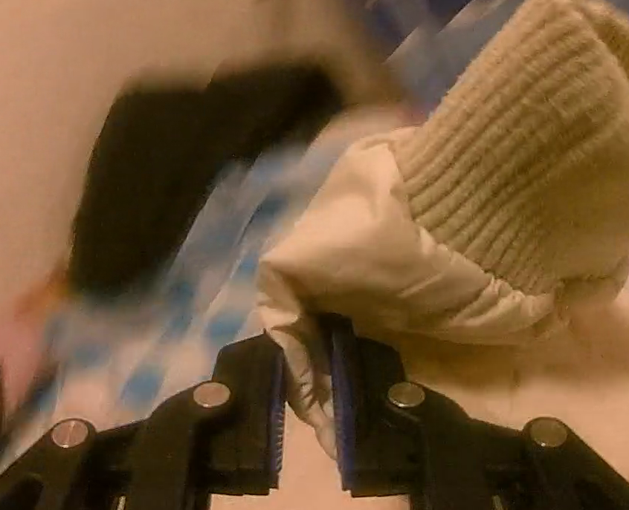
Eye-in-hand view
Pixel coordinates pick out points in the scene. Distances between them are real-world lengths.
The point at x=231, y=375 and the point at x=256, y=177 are sixty centimetres apart.
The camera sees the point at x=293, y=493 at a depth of thirty-seven centimetres.
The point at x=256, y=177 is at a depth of sixty-seven centimetres.
